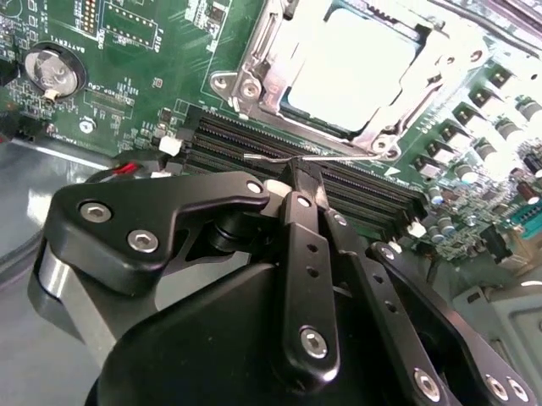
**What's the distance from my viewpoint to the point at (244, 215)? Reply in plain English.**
Relative to the camera, the point at (244, 215) sits at a depth of 10.8cm.

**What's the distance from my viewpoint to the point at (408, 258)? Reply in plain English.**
Relative to the camera, the point at (408, 258) sits at a depth of 23.2cm.

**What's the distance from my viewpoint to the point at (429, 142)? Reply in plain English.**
Relative to the camera, the point at (429, 142) sits at a depth of 17.1cm.

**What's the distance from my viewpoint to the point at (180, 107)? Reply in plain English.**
Relative to the camera, the point at (180, 107) sits at a depth of 15.7cm.

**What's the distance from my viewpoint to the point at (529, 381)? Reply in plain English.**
Relative to the camera, the point at (529, 381) sits at a depth of 16.7cm.

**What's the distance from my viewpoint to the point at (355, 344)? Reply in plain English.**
Relative to the camera, the point at (355, 344) sits at a depth of 7.7cm.

